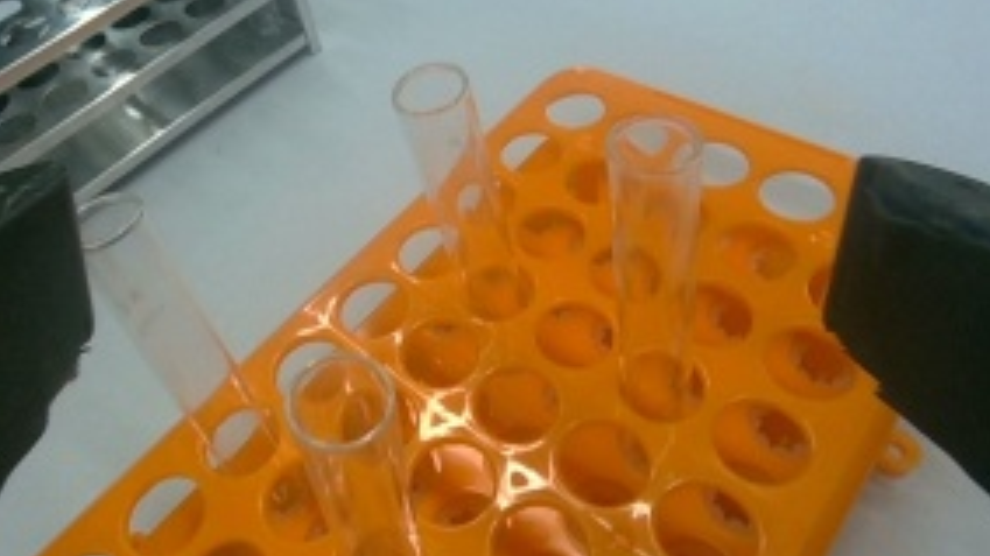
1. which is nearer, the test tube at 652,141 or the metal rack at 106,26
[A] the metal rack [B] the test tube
B
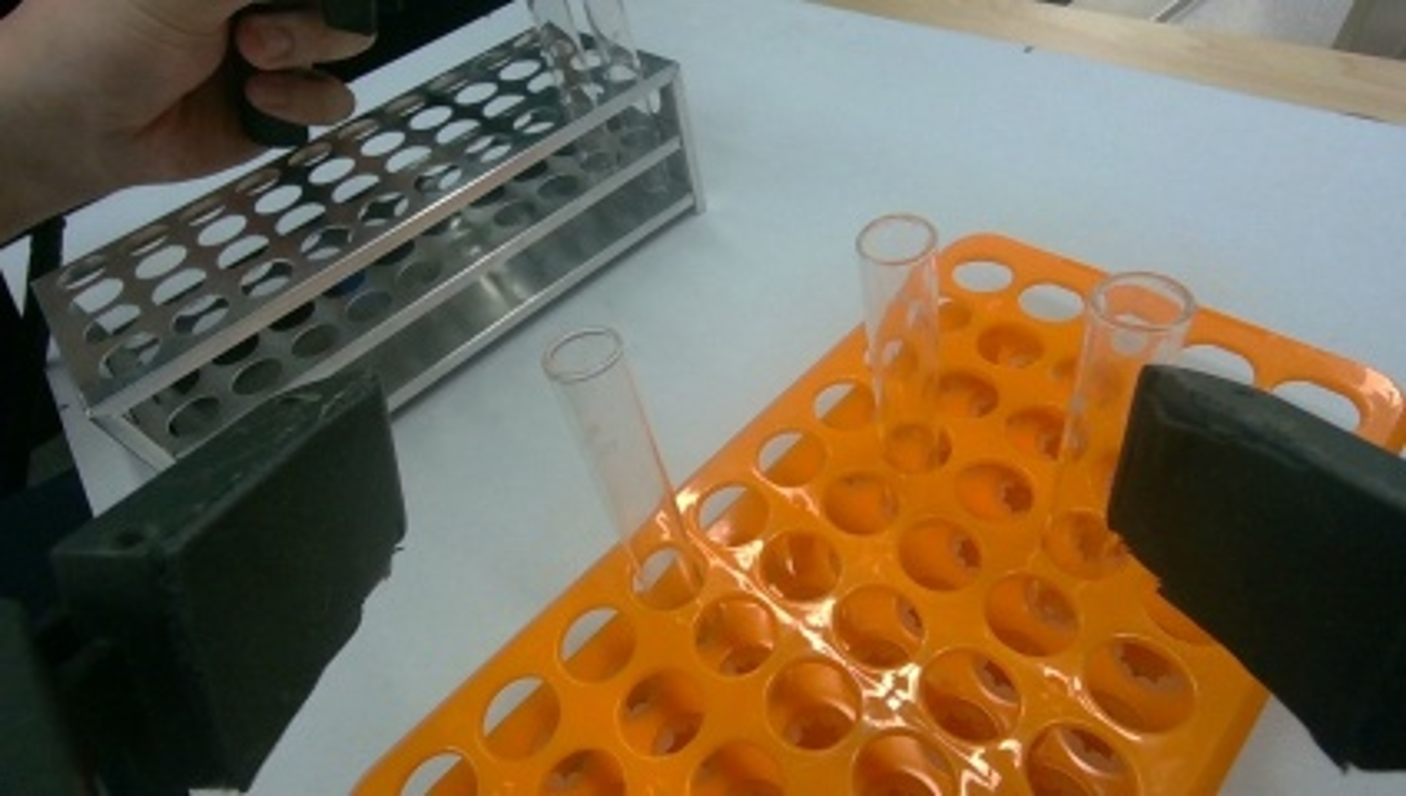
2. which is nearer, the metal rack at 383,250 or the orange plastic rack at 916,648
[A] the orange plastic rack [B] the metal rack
A
